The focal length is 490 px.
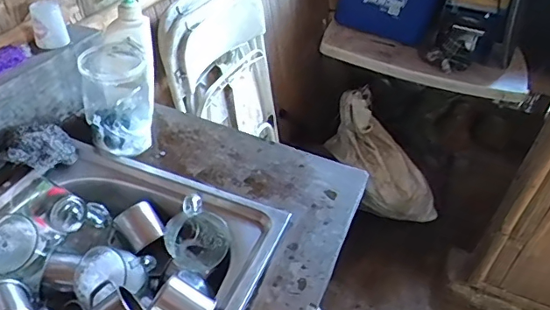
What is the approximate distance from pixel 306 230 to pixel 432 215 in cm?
138.6

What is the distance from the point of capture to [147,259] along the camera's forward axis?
0.646 meters

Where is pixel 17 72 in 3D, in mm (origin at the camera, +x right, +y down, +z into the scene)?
(-390, -126, 749)

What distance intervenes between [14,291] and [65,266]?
0.107m

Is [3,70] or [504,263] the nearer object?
[3,70]

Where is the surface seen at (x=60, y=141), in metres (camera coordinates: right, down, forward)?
(-0.331, -0.021, 0.762)

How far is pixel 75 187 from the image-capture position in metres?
0.759

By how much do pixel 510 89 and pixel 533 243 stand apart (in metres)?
0.544

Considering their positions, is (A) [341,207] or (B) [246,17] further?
(B) [246,17]

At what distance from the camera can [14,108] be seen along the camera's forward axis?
0.755m

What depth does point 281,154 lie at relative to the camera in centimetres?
84.8

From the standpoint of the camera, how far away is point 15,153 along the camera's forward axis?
0.725 m

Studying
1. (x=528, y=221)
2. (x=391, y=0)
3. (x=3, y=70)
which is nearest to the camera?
(x=3, y=70)

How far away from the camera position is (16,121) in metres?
0.759

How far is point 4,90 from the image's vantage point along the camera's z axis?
73.1 centimetres

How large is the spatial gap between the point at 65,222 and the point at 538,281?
149.2 centimetres

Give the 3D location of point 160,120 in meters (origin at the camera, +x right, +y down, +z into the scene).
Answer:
(-0.208, -0.063, 0.899)

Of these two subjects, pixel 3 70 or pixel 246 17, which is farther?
pixel 246 17

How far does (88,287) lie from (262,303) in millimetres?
231

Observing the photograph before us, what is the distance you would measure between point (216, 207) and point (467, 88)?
1.293m

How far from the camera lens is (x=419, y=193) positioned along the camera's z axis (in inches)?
75.41

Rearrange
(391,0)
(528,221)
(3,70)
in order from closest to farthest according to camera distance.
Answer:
(3,70), (528,221), (391,0)

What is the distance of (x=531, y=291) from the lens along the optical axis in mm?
1614
